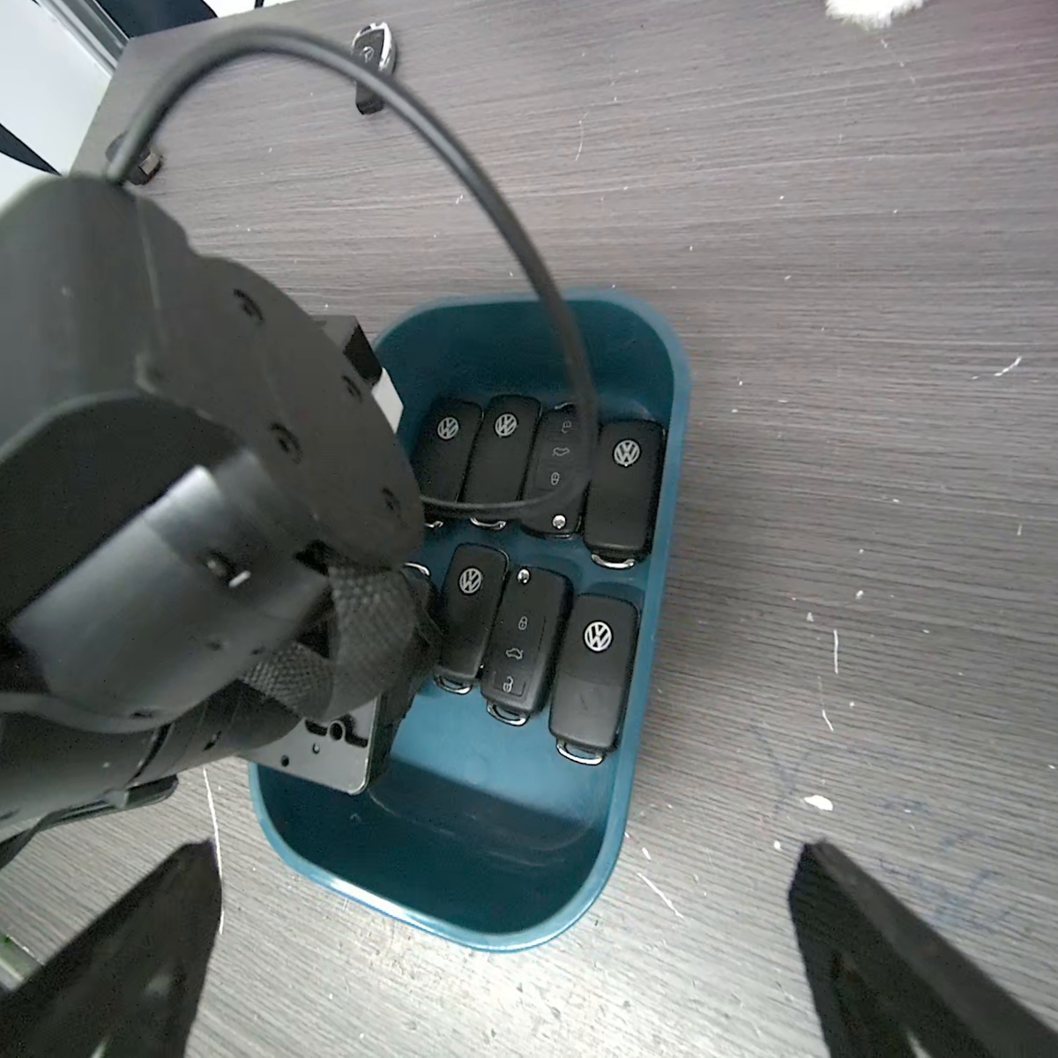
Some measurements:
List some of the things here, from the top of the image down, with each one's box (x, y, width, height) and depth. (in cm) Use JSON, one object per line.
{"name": "black car key", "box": [351, 22, 46, 93], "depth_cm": 47.0}
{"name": "black car key", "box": [461, 396, 79, 107], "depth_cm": 31.0}
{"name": "black car key", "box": [520, 406, 67, 131], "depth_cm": 29.4}
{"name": "black car key", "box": [584, 421, 80, 147], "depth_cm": 27.5}
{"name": "black car key", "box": [481, 567, 89, 159], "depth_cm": 27.3}
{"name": "black car key", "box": [549, 595, 89, 170], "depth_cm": 25.4}

